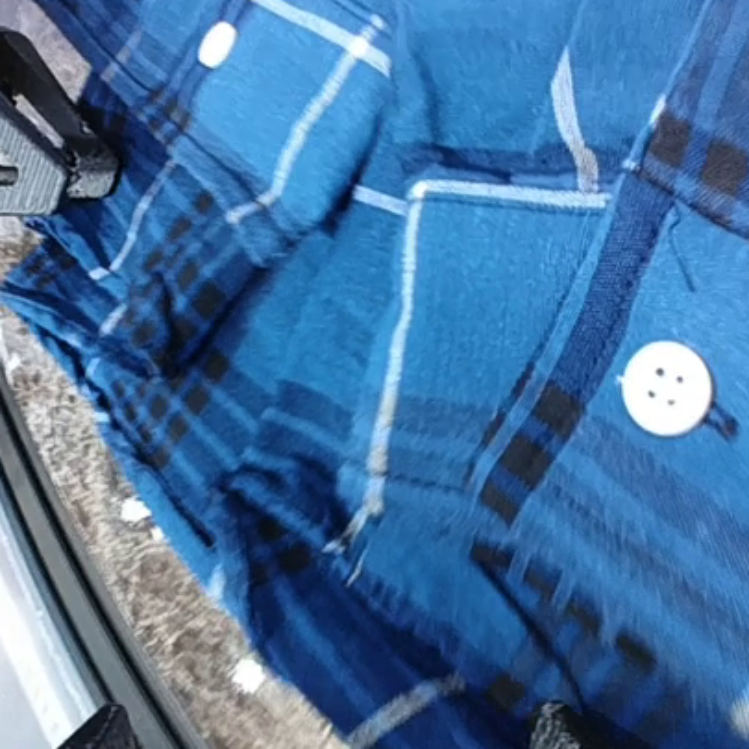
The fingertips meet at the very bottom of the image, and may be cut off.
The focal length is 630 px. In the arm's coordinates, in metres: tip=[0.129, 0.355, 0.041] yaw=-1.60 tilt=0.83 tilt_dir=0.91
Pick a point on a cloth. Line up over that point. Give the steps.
Cloth: at (387, 250)
Where the gripper would land: (374, 716)
Error right in the image ≈ -0.006 m, after correcting for the viewing angle (in raw pixels, the point is right of the landing spot)
Error up in the image ≈ 0.083 m
Image right, in the arm's axes = (cos(yaw), sin(yaw)) = (cos(-1.60), sin(-1.60)) = (-0.029, -1.000)
Image up, in the arm's axes = (-sin(yaw), cos(yaw)) = (1.000, -0.029)
Move = error right × image right + error up × image up = -0.006 × (-0.029, -1.000) + 0.083 × (1.000, -0.029) = (0.083, 0.004) m
New position = tip + move = (0.129, 0.355) + (0.083, 0.004) = (0.212, 0.359) m
Length of the move = √(0.083² + 0.004²) = 0.083 m
Lined up before the move (within 0.02 m)? 0.083 ≥ 0.02, so no
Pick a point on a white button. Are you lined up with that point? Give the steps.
White button: at (666, 380)
Where the gripper would land: (374, 716)
Error right in the image ≈ 0.044 m
Error up in the image ≈ 0.056 m
Image right, in the arm's axes = (cos(yaw), sin(yaw)) = (cos(-1.60), sin(-1.60)) = (-0.029, -1.000)
Image up, in the arm's axes = (-sin(yaw), cos(yaw)) = (1.000, -0.029)
Move = error right × image right + error up × image up = 0.044 × (-0.029, -1.000) + 0.056 × (1.000, -0.029) = (0.055, -0.046) m
New position = tip + move = (0.129, 0.355) + (0.055, -0.046) = (0.184, 0.309) m
Length of the move = √(0.055² + (-0.046)²) = 0.072 m
Lined up (within 0.02 m)? 0.072 ≥ 0.02, so no
